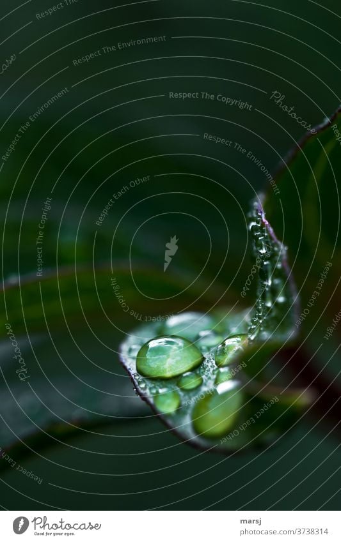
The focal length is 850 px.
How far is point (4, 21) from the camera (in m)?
0.106
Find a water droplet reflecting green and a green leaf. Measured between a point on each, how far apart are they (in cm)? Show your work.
Water droplet reflecting green: pixel (167, 357), depth ≈ 7.6 cm
Green leaf: pixel (222, 360), depth ≈ 7.7 cm
Difference across the image ≈ 0.5 cm
Depth difference = 7.7 - 7.6 = 0.1 cm
Distance = √(difference across the image² + depth difference²) = √(0.5² + 0.1²) = 0.5 cm
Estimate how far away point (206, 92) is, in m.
0.106
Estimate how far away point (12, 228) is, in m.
0.093
